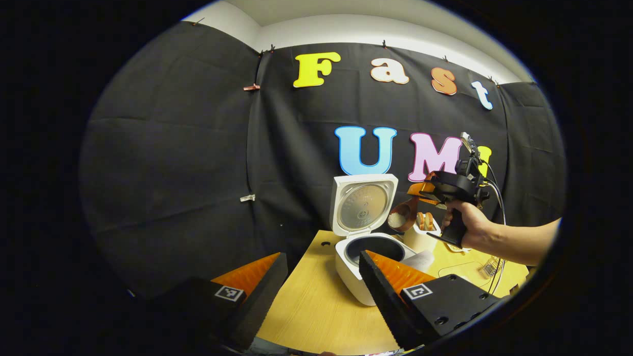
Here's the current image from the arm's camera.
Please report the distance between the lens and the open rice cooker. It's about 572 millimeters away.
